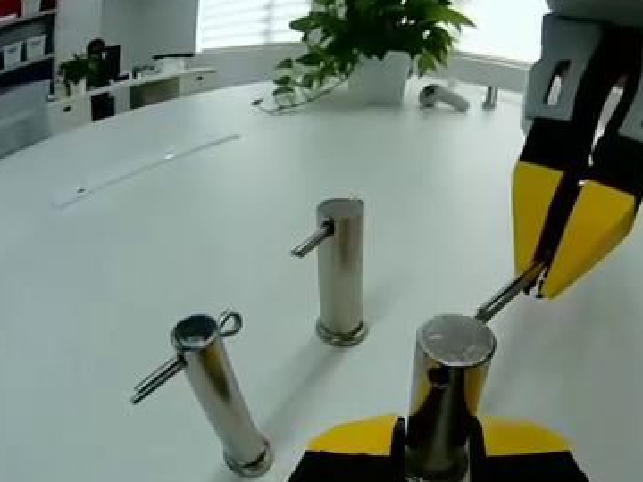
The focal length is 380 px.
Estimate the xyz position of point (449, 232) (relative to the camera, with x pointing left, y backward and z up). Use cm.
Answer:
(-9.5, -27.1, 0.6)

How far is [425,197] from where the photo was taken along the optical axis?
33.2cm

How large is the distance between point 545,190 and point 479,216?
0.183 metres

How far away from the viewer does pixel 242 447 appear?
112 millimetres

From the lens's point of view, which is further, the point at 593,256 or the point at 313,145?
the point at 313,145

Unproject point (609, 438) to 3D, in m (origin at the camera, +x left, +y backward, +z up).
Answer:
(-0.113, -0.106, -0.084)

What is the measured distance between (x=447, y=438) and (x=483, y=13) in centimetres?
256.3

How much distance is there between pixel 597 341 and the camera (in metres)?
0.157

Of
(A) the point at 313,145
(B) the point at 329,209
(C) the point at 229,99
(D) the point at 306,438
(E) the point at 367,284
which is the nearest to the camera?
(D) the point at 306,438

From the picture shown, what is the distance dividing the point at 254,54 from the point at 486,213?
11.451 feet

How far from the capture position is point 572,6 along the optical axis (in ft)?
0.380

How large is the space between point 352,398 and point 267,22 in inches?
143.59

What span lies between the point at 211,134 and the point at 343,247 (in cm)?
48.1

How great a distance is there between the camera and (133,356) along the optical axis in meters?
0.169

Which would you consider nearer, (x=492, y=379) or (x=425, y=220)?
(x=492, y=379)

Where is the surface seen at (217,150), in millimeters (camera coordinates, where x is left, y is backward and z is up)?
(144, -484, 117)

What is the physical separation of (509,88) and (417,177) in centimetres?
209.4

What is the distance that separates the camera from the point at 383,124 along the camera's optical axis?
62.7cm

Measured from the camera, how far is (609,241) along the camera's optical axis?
0.337 ft

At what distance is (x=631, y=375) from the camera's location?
13.2cm

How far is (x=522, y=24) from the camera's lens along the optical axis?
5.955 feet

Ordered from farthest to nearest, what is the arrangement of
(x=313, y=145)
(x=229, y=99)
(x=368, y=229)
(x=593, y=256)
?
(x=229, y=99) > (x=313, y=145) > (x=368, y=229) > (x=593, y=256)

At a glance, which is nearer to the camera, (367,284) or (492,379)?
(492,379)
